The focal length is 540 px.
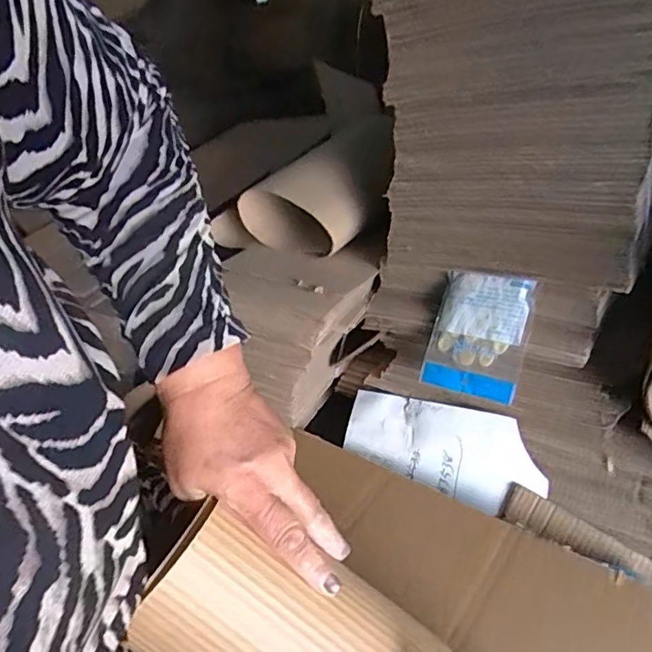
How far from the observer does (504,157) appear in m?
0.72

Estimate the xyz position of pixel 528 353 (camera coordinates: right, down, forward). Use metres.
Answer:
(0.279, 0.040, 0.742)

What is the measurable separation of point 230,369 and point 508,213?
0.53 metres

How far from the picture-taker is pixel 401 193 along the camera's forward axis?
2.654 feet

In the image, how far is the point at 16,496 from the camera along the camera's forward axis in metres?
0.17

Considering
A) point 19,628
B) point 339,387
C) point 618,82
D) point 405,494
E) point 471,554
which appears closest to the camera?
point 19,628

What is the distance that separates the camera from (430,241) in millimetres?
810

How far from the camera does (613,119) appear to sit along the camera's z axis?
630mm

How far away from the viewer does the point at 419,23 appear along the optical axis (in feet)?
2.30

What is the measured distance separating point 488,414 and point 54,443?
0.70 metres

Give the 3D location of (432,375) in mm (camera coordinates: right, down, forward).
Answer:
(159, 77, 801)

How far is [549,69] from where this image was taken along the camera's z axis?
0.65 metres

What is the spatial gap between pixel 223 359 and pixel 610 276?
53.8cm

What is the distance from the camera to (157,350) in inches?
13.14

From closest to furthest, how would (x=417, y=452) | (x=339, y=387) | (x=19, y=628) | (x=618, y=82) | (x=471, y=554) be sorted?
(x=19, y=628)
(x=618, y=82)
(x=471, y=554)
(x=417, y=452)
(x=339, y=387)

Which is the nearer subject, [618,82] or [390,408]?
[618,82]

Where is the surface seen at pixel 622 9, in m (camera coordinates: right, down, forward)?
(0.305, -0.323, 0.580)

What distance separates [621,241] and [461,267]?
206 millimetres

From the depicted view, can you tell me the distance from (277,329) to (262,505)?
0.56 m

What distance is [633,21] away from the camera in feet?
1.90

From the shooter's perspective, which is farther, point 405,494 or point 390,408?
point 390,408

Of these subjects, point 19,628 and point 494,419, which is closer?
point 19,628
